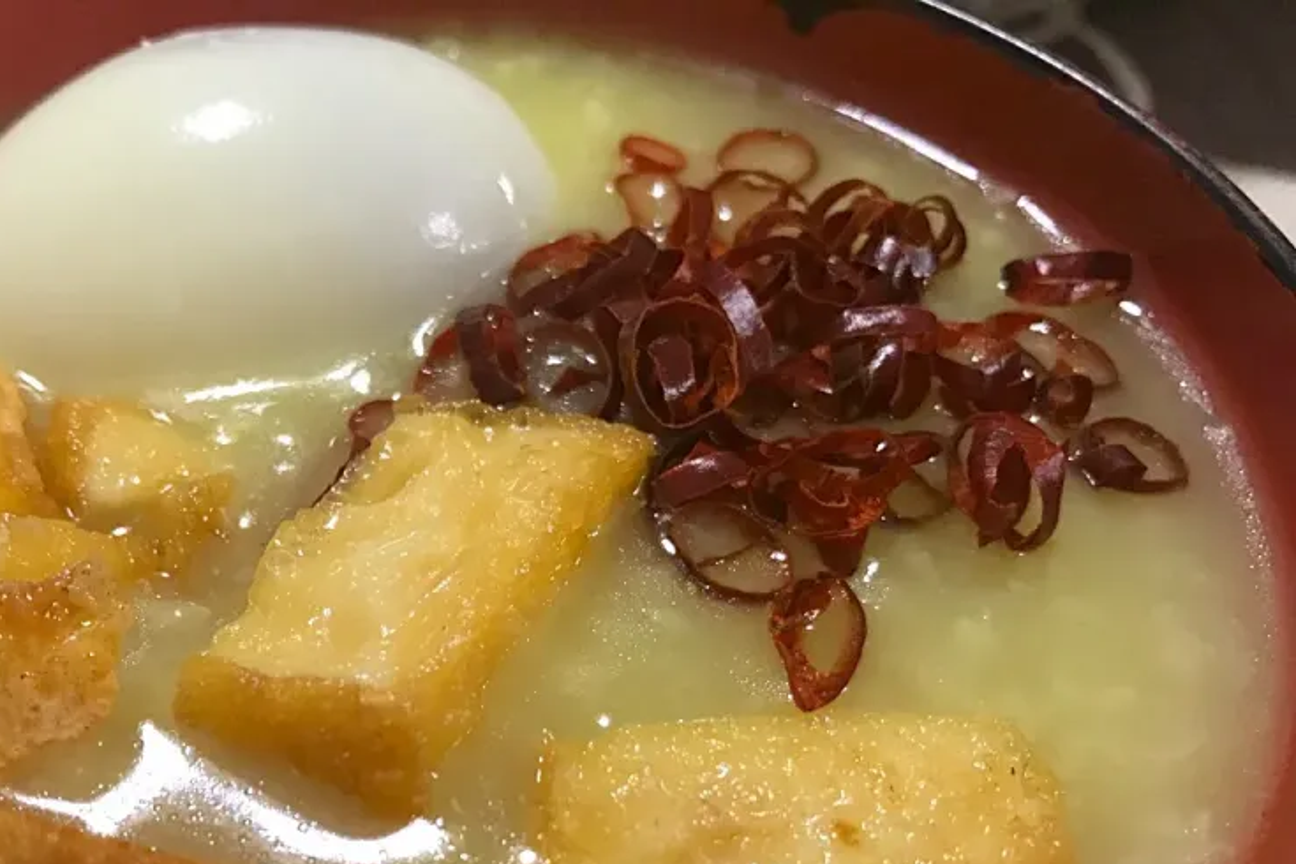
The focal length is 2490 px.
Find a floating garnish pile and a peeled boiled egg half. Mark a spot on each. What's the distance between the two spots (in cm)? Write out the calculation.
Floating garnish pile: at (803, 376), depth ≈ 20.4 cm
Peeled boiled egg half: at (238, 212), depth ≈ 21.1 cm
Offset across the image ≈ 4.9 cm
Depth offset = 21.1 - 20.4 = 0.7 cm
Straight-line distance = sqrt(offset across the image^2 + depth offset^2) = sqrt(4.9^2 + 0.7^2) = 4.9 cm
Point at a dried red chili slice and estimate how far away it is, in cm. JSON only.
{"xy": [1007, 478], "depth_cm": 19.8}
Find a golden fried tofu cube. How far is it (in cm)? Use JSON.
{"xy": [813, 836], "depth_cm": 17.1}
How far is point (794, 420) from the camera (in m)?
0.207
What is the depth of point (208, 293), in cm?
21.0
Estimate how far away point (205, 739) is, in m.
0.182
